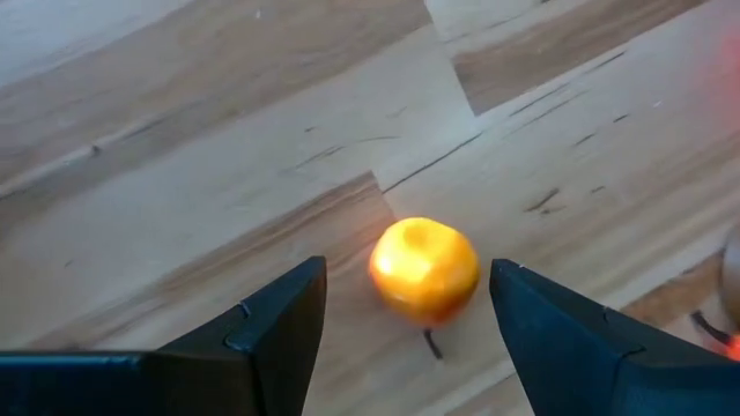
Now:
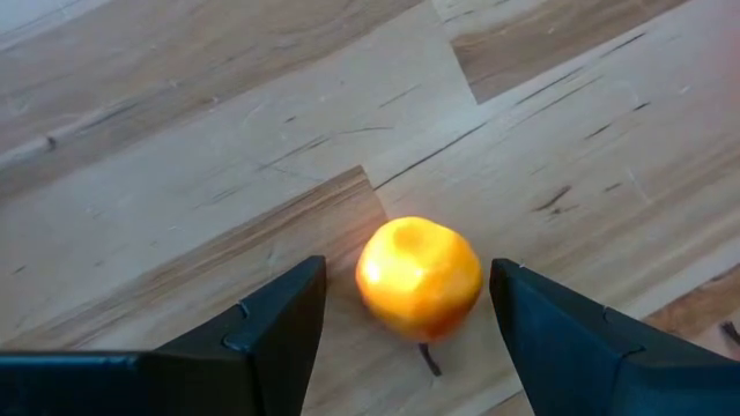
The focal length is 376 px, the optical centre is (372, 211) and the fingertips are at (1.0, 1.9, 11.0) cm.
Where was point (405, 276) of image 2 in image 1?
[413, 269]
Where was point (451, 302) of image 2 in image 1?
[453, 291]
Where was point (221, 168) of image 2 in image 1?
[246, 173]
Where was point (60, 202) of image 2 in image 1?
[103, 205]
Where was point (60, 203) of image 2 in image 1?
[103, 206]
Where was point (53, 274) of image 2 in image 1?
[95, 269]
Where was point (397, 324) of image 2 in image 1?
[406, 310]
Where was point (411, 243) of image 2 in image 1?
[418, 240]
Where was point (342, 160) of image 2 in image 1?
[355, 166]
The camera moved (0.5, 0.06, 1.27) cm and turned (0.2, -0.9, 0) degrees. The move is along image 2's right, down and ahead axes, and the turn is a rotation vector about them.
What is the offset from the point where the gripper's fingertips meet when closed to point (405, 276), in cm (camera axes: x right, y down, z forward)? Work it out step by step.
In image 1: (413, 269)
Lens distortion: small
With the camera's turn undone = (413, 269) rotated by (-0.2, 0.9, 0) degrees = (419, 270)
Shift in x = 419 − 405 = 14 px
Pixels from centre = 419 − 372 = 47 px
Depth = (focal length × move right − pixels from centre × move ahead) ÷ shift = (376 × 0.5 − 47 × 1.27) ÷ 14 = (188 − 59.69) ÷ 14 = 128.31 ÷ 14 = 9.2 cm
Right of the camera = (x − centre x) × depth ÷ focal length = (405 − 372) × 9.2 ÷ 376 = 0.8 cm
Down from the camera = (y − centre y) × depth ÷ focal length = (276 − 211) × 9.2 ÷ 376 = 1.6 cm
Offset = (right, down, depth) − fingertips = (0.8, 1.6, 9.2) − (1.0, 1.9, 11.0) = (-0.2, -0.3, -1.8) cm
Between the fingers? yes
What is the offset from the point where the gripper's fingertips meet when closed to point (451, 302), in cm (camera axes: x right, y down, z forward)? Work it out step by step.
In image 1: (453, 291)
Lens distortion: small
With the camera's turn undone = (453, 291) rotated by (-0.2, 0.9, 0) degrees = (459, 293)
Shift in y = 293 − 302 = -9 px, too small to triangulate
Estimated depth ≈ 9.0 cm
Right of the camera = (x − centre x) × depth ÷ focal length = (451 − 372) × 9.0 ÷ 376 = 1.9 cm
Down from the camera = (y − centre y) × depth ÷ focal length = (302 − 211) × 9.0 ÷ 376 = 2.2 cm
Offset = (right, down, depth) − fingertips = (1.9, 2.2, 9.0) − (1.0, 1.9, 11.0) = (0.9, 0.3, -2.0) cm
Between the fingers? yes
